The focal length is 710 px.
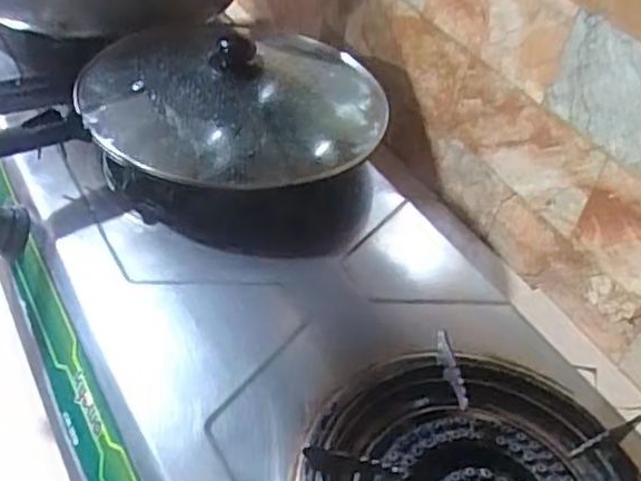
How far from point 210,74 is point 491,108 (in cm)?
29.2

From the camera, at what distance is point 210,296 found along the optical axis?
1.849ft

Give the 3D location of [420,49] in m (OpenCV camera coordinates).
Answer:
(0.113, -0.217, 0.811)

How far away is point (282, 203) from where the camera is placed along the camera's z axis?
62.9 centimetres

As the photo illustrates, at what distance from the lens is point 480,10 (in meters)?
0.721

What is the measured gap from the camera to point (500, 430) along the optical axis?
1.680 ft

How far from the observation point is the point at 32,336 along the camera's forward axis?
1.962 feet

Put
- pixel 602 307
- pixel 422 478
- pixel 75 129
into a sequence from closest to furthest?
pixel 422 478
pixel 75 129
pixel 602 307

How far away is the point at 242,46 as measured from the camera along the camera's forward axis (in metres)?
0.700

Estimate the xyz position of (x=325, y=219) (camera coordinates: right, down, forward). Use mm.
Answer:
(4, -19, 646)

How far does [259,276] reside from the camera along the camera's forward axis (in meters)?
0.581

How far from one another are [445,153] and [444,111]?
4.9 centimetres

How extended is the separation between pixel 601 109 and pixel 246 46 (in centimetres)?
33.4

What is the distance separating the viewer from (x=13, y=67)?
82.4 cm

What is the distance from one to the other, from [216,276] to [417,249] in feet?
0.682

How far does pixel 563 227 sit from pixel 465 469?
31.5cm

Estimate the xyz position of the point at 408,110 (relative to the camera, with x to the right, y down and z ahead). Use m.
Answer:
(0.108, -0.158, 0.871)

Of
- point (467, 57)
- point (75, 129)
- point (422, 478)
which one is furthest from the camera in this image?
point (467, 57)

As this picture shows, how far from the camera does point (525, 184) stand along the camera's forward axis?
73.6cm

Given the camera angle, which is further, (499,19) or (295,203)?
(499,19)

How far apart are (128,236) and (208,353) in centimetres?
15.7

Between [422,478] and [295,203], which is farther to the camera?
[295,203]

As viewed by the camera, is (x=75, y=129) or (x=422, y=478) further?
(x=75, y=129)
